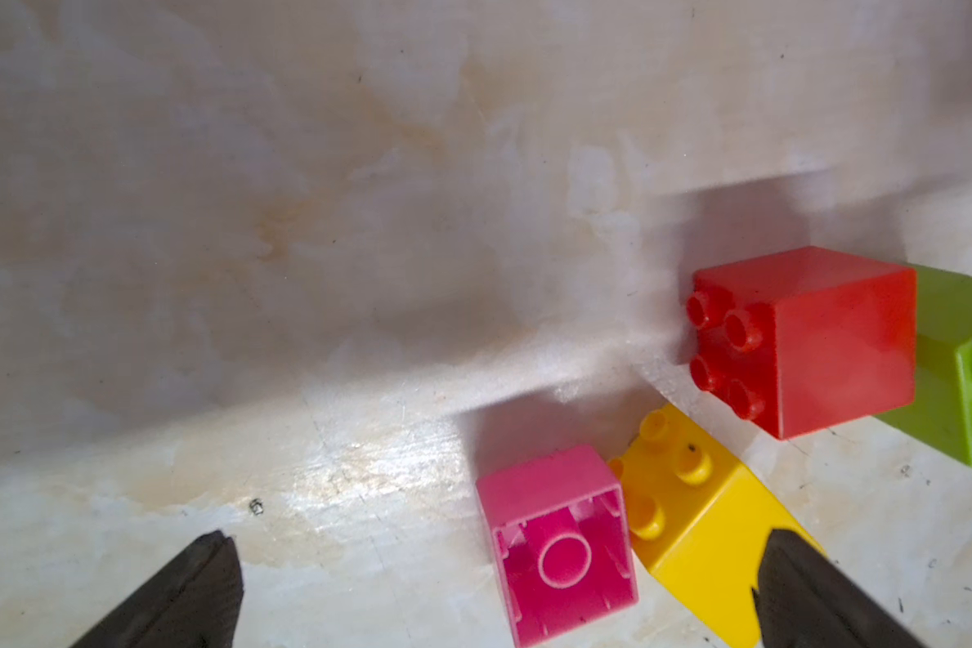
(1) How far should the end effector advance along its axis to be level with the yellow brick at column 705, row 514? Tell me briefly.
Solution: Close to 2.5 centimeters.
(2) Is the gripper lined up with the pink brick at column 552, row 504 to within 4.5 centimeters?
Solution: yes
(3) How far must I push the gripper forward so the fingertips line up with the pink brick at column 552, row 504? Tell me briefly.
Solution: Still 2.6 centimeters.
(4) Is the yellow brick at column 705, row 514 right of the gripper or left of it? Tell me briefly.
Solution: Right!
